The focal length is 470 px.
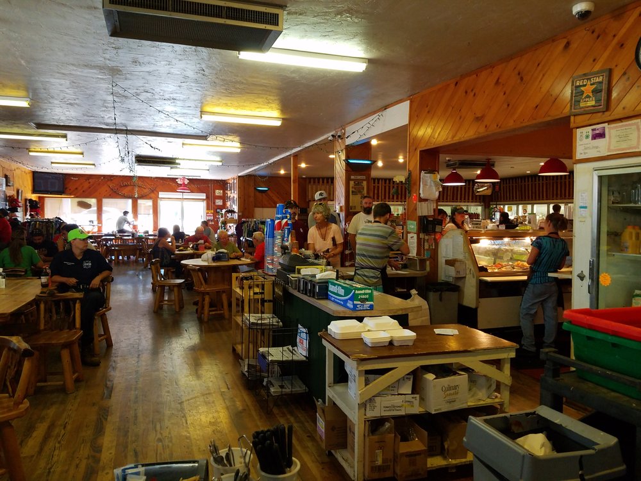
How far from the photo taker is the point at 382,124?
7234 millimetres

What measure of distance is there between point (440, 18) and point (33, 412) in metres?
4.81

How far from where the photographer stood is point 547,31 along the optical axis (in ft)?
13.6

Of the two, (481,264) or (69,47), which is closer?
(69,47)

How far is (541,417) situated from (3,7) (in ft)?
15.7

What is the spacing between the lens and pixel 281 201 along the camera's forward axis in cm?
1795

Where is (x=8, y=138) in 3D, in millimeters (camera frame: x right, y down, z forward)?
(-6491, -2124, 9672)

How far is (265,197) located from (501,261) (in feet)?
40.2

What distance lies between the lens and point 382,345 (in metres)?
2.97

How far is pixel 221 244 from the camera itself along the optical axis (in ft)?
28.2

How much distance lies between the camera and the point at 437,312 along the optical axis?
6004 mm

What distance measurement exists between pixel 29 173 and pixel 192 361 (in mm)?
15724

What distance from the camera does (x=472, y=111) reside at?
530 cm

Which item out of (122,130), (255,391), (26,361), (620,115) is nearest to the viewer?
(26,361)

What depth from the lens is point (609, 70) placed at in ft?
12.2

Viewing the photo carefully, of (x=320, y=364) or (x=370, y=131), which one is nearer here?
(x=320, y=364)

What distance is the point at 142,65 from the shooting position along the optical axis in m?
5.22

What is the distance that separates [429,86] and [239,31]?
306cm

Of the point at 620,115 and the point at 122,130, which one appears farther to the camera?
the point at 122,130

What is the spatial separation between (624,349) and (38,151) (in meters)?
12.2

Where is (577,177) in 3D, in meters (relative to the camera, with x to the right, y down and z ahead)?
(2.22, -0.54, 4.03)

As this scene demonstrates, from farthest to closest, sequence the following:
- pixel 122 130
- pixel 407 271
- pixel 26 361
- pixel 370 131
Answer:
pixel 122 130
pixel 370 131
pixel 407 271
pixel 26 361

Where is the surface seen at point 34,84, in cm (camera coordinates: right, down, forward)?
(-371, -202, 605)
